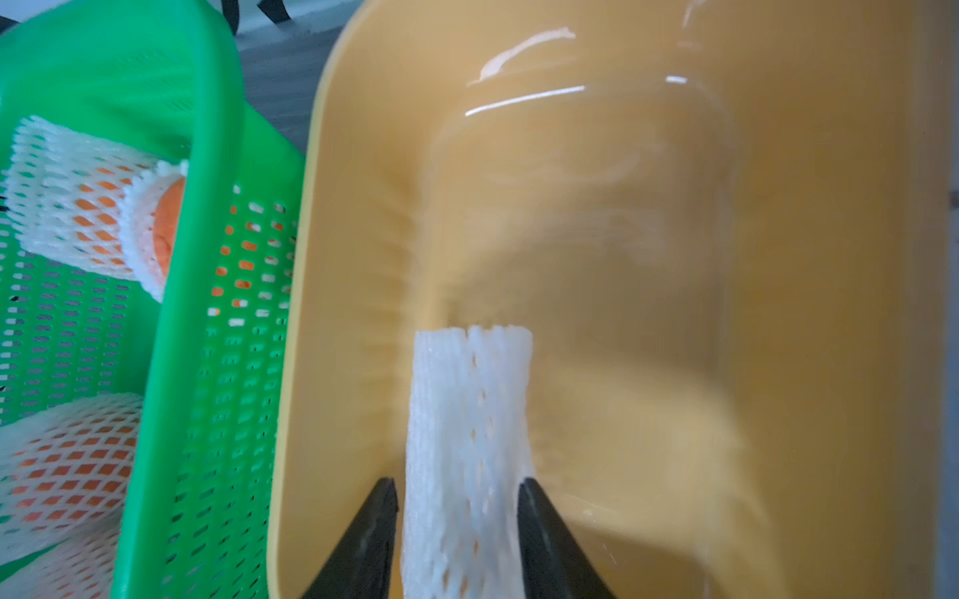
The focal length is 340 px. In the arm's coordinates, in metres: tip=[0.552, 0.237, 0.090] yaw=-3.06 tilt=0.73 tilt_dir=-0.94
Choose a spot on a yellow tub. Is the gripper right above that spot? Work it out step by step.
Yellow tub: pixel (657, 181)
Spot straight below the gripper: (470, 487)
Offset right in the image ~ 0.060 m
Offset up in the image ~ 0.101 m
Image right, in the arm's axes = (cos(yaw), sin(yaw)) = (cos(-3.06), sin(-3.06)) = (-0.997, -0.082)
Image up, in the arm's axes = (-sin(yaw), cos(yaw)) = (0.082, -0.997)
Move = offset right * image right + offset up * image up = 0.060 * (-0.997, -0.082) + 0.101 * (0.082, -0.997) = (-0.052, -0.106) m
Goal = tip + move = (0.552, 0.237) + (-0.052, -0.106) = (0.500, 0.131) m
Distance to move = sqrt((-0.052)**2 + (-0.106)**2) = 0.118 m
Lined up (within 0.02 m)? 0.118 >= 0.02, so no
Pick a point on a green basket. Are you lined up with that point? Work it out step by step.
Green basket: pixel (125, 69)
Spot straight below the gripper: (470, 487)
Offset right in the image ~ -0.158 m
Offset up in the image ~ 0.157 m
Image right, in the arm's axes = (cos(yaw), sin(yaw)) = (cos(-3.06), sin(-3.06)) = (-0.997, -0.082)
Image up, in the arm's axes = (-sin(yaw), cos(yaw)) = (0.082, -0.997)
Move = offset right * image right + offset up * image up = -0.158 * (-0.997, -0.082) + 0.157 * (0.082, -0.997) = (0.170, -0.144) m
Goal = tip + move = (0.552, 0.237) + (0.170, -0.144) = (0.722, 0.093) m
Distance to move = sqrt(0.170**2 + (-0.144)**2) = 0.223 m
Lined up (within 0.02 m)? 0.223 >= 0.02, so no
